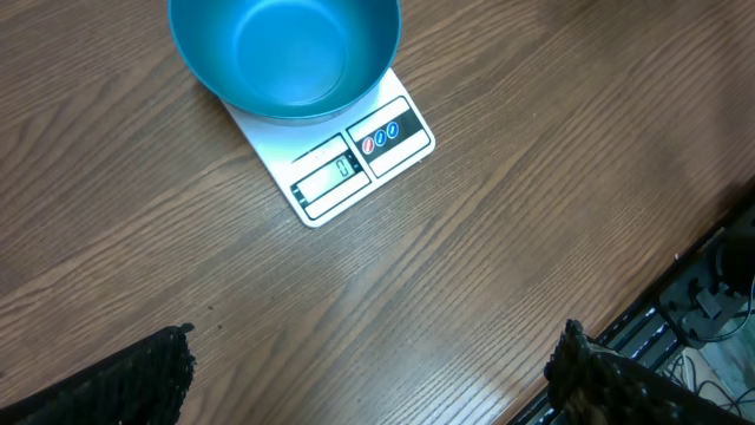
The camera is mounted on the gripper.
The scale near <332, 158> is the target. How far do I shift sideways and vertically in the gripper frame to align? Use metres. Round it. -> 0.04 left / 0.04 down
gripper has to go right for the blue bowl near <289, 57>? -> No
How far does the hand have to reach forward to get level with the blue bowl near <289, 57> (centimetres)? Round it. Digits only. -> 30
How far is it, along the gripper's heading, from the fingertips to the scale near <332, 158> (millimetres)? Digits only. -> 271
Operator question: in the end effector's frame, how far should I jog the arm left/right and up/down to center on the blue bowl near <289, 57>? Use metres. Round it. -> 0.08 left / 0.05 up
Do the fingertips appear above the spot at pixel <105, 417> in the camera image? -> Yes
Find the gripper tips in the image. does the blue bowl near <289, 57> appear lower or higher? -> Higher
